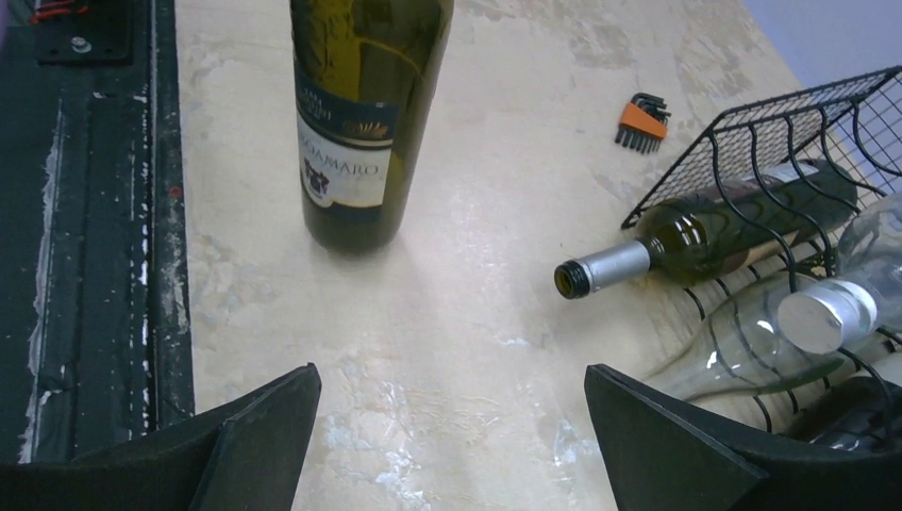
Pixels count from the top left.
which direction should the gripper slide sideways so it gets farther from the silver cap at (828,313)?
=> left
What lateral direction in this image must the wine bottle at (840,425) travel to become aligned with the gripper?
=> left
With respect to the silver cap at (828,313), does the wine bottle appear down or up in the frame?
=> down
